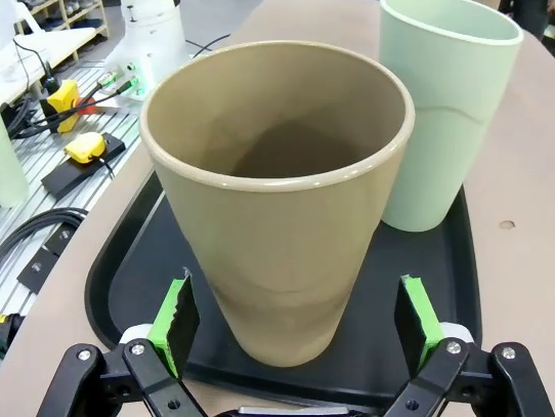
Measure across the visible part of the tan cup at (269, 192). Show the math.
Physical size ≈ 7.5 cm
Opposite edges: (144, 143), (373, 233)
Apparent size = √((373 - 144)² + (233 - 143)²) = 246 px
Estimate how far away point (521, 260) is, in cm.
24.9
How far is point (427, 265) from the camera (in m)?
0.25
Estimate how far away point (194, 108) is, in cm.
14.0
